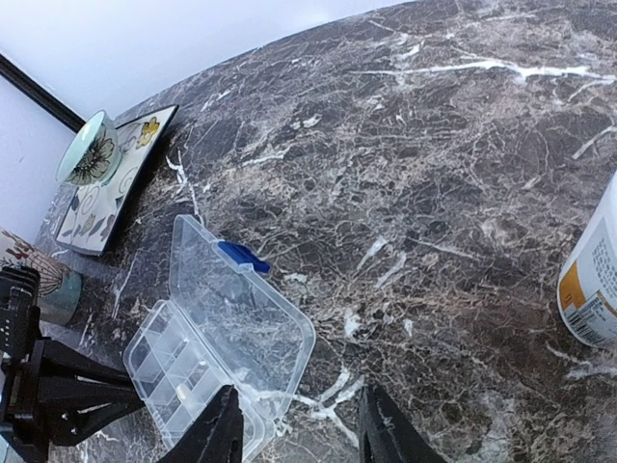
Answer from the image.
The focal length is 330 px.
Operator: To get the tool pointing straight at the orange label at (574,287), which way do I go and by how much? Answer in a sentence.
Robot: To aim the arm at the orange label at (574,287), jog it 10.3 cm right and 2.8 cm up.
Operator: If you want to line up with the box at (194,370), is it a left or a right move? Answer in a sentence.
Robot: Relative to the end effector, the box at (194,370) falls on the left.
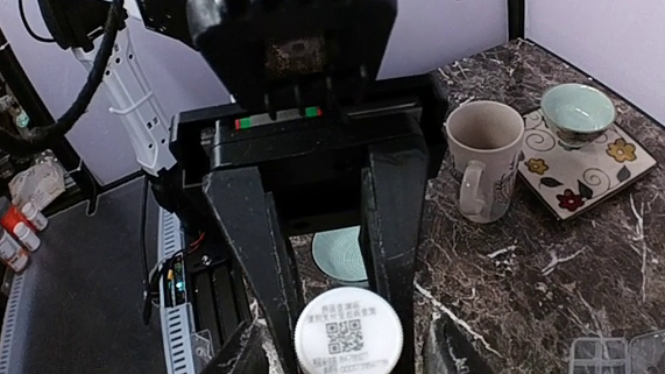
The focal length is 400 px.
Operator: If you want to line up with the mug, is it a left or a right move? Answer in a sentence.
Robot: Relative to the end effector, the mug falls on the right.
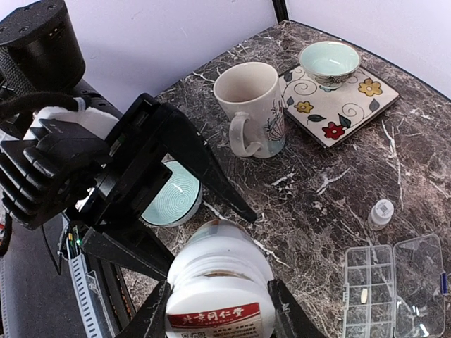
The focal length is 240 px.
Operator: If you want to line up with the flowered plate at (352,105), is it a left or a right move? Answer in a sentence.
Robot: Relative to the end effector, the flowered plate falls on the right.
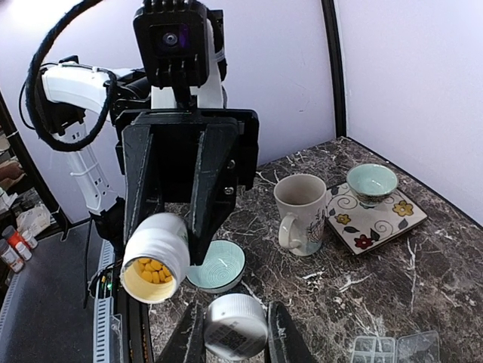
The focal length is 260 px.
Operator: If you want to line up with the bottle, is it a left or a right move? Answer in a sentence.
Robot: Relative to the end effector, the bottle falls on the left.
